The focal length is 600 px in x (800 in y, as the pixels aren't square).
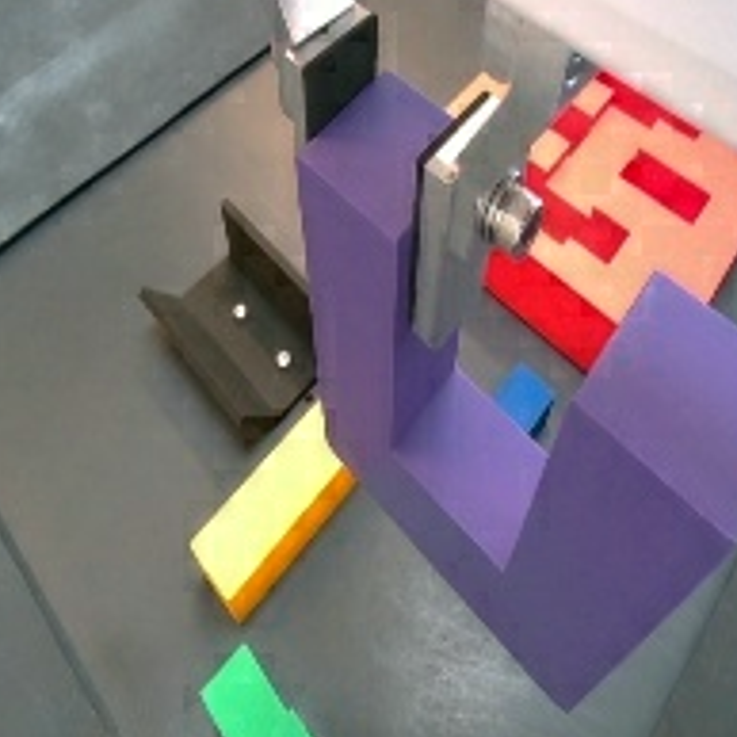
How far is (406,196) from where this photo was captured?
4.86 inches

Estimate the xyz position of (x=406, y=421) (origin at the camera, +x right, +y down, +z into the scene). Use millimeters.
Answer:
(11, 12, 172)

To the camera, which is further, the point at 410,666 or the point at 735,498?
the point at 410,666

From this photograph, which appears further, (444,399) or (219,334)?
(219,334)

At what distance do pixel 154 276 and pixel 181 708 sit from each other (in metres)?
0.263

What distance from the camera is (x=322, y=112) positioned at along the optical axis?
5.20 inches

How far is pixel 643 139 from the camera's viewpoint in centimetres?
48.8

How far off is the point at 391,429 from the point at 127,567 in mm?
286

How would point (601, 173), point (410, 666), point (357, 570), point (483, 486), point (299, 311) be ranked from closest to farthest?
point (483, 486) < point (410, 666) < point (357, 570) < point (299, 311) < point (601, 173)

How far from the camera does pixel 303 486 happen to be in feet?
1.208

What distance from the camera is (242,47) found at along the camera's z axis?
23.91 inches

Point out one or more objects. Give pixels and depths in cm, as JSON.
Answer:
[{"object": "board", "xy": [662, 253], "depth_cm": 42.6}]

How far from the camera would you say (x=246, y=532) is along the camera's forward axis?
0.355 metres

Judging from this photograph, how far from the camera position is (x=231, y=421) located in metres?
0.432

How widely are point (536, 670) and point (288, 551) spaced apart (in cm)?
22.1

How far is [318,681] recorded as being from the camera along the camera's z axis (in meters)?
0.353

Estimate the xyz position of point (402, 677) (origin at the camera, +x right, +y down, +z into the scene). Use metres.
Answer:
(0.021, 0.139, 0.354)
